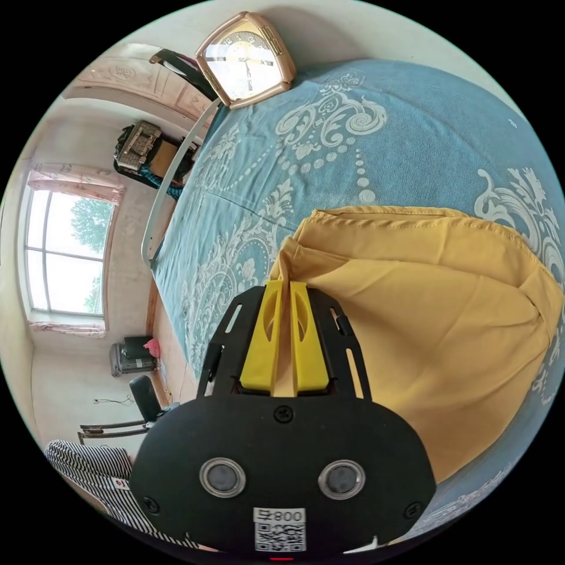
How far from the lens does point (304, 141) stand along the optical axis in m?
0.238

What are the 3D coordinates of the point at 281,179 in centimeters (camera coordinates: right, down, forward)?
(-0.8, -19.9, 26.4)

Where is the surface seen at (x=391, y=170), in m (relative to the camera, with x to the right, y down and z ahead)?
(0.138, -0.153, 0.156)

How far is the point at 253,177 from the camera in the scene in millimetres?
308

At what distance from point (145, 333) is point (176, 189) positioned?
3.128 meters

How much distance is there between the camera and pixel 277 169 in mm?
271

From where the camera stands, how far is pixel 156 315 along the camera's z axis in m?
2.879

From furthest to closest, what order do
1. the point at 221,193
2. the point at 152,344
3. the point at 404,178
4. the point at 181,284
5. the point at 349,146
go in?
the point at 152,344, the point at 181,284, the point at 221,193, the point at 349,146, the point at 404,178

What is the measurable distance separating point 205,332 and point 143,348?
147.84 inches

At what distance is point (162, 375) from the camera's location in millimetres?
2731

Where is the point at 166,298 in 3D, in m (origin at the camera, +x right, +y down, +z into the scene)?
(-0.466, 0.037, 0.553)

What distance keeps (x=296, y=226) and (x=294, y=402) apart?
0.753 ft

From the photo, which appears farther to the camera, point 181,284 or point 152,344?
point 152,344

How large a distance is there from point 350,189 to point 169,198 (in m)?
3.154

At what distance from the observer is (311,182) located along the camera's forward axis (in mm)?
227

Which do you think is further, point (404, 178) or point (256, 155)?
point (256, 155)

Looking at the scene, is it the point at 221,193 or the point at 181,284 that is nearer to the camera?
the point at 221,193

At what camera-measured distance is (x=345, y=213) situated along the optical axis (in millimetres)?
183

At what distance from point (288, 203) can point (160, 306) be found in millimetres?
3550

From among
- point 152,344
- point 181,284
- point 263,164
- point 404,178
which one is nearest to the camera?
point 404,178

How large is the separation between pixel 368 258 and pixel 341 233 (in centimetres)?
4.4

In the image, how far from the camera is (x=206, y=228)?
406 millimetres

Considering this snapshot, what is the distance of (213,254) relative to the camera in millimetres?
367
